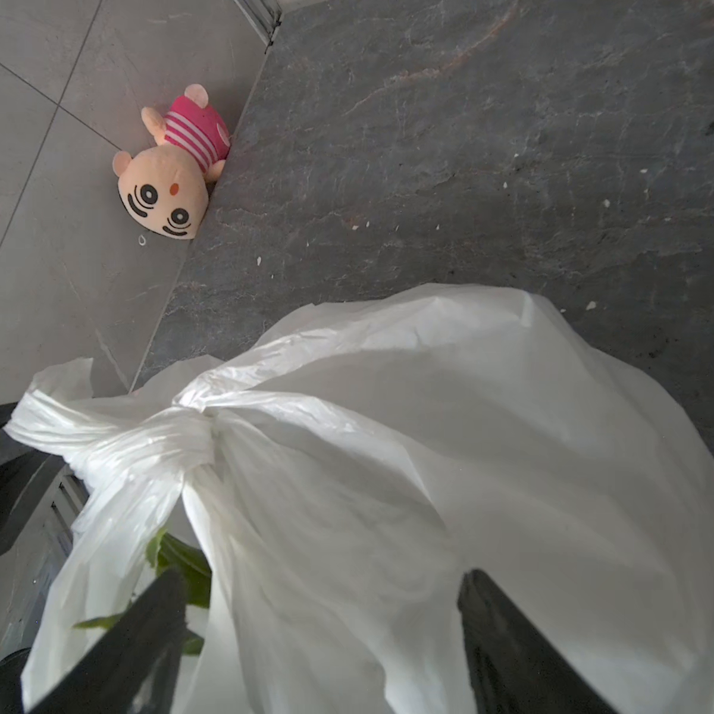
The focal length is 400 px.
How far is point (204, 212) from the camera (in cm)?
55.8
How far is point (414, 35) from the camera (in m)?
0.406
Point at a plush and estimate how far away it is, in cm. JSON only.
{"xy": [164, 179], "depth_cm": 51.1}
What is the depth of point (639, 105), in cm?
27.2
